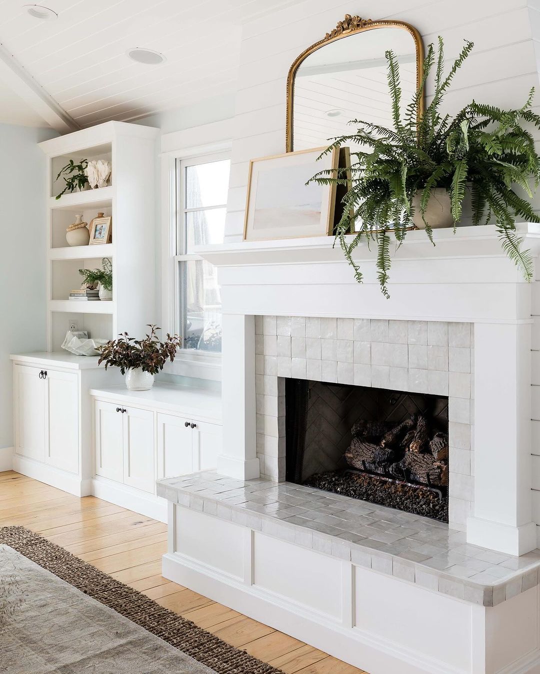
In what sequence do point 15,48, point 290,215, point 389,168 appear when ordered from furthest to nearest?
point 15,48, point 290,215, point 389,168

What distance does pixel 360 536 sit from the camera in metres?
2.54

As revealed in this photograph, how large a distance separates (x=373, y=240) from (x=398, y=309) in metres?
0.29

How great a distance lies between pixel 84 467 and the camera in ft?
15.1

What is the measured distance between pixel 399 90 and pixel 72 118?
3283mm

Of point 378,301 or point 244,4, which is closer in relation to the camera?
point 378,301

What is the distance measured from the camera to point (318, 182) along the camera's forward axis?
264 cm

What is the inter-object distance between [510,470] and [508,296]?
0.58m

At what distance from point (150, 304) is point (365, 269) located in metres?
2.40

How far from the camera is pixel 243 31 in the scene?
338 cm

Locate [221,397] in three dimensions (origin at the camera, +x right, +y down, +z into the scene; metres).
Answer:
(-0.26, 0.33, 3.78)

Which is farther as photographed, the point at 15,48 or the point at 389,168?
the point at 15,48

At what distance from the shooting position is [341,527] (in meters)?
2.64

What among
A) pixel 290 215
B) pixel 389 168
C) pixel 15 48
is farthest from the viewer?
pixel 15 48

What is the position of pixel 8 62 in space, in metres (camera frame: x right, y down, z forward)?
(-1.58, -1.66, 4.25)

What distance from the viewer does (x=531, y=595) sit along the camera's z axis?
2.31m

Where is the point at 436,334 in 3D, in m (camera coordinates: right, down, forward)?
(0.62, -0.01, 2.62)

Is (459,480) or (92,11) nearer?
(459,480)

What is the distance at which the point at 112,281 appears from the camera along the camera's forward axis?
4816mm

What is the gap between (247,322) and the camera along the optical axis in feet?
10.9

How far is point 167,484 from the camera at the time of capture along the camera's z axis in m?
3.26

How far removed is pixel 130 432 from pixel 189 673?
6.59 feet

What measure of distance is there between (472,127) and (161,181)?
2.74 meters
